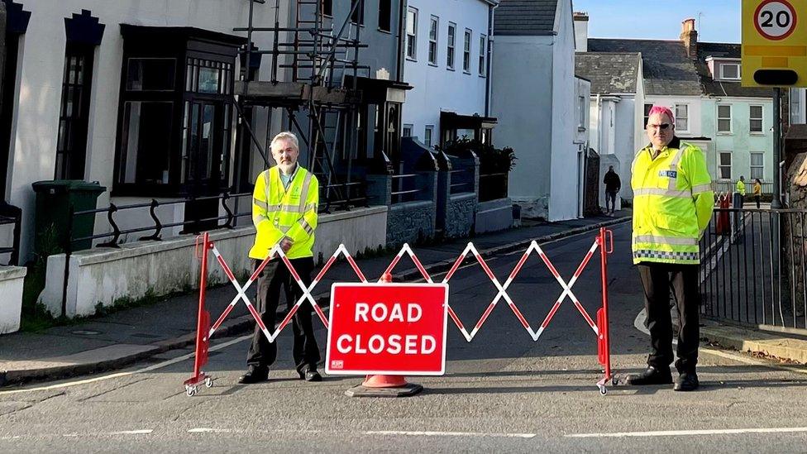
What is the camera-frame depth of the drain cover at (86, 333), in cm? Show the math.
Edge pixels: (72, 332), (101, 332)
Physical size parallel to the image plane ≈ 31.3 cm
Apparent size = 101 − 72 = 29 px
Focal length ≈ 1060 px
Depth = focal length × physical size / apparent size = 1060 × 31.3 / 29 = 1144.1 cm
